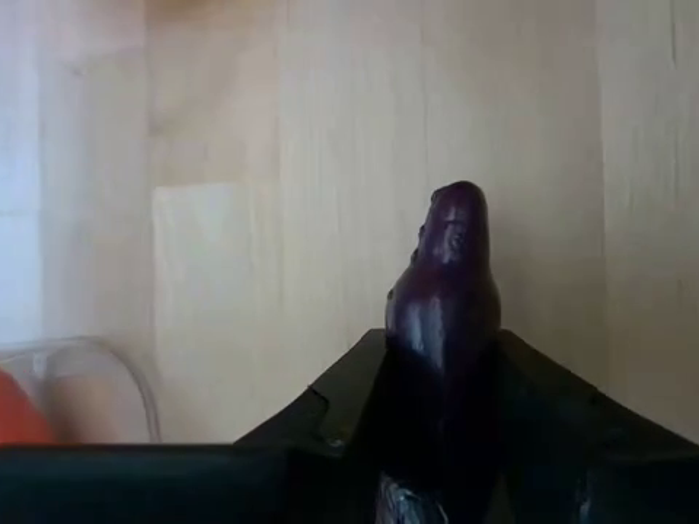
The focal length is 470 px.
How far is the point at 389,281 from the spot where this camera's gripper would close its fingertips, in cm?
3.3

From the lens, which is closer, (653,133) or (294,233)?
(653,133)

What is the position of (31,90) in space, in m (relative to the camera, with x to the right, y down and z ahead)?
(-0.115, -0.063, 0.185)

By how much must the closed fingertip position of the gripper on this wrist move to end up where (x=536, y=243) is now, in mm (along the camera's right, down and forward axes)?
(28, -25, 14)

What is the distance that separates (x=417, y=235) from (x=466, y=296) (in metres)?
0.047

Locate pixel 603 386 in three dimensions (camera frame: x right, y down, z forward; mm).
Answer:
(66, 32, 115)

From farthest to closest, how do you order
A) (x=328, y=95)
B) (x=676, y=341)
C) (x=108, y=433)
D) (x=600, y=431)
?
1. (x=108, y=433)
2. (x=328, y=95)
3. (x=676, y=341)
4. (x=600, y=431)

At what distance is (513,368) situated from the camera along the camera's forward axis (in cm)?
8.1

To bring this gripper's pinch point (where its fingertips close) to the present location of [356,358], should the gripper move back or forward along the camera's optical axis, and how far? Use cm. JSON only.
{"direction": "back", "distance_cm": 2.1}

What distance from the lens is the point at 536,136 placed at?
0.121 m

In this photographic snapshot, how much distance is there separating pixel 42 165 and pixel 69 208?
0.020 metres

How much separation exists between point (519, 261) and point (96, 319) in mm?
143

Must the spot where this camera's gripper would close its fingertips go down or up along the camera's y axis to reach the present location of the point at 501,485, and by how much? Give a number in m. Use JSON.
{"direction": "down", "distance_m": 0.023}

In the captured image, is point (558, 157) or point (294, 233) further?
point (294, 233)

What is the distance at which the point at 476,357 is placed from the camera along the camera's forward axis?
0.285 ft

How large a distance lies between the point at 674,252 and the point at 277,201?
4.39 inches

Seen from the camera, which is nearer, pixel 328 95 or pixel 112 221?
pixel 328 95

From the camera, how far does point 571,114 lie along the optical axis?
118 mm

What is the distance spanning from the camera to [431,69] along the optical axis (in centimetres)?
13.2

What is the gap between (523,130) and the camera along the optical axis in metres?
0.123

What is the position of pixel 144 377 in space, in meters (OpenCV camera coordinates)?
(-0.068, 0.039, 0.165)

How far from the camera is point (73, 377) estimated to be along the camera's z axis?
6.93 inches

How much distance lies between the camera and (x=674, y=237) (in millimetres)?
109

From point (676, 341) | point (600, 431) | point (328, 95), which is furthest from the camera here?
point (328, 95)

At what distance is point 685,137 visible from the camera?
0.109 metres
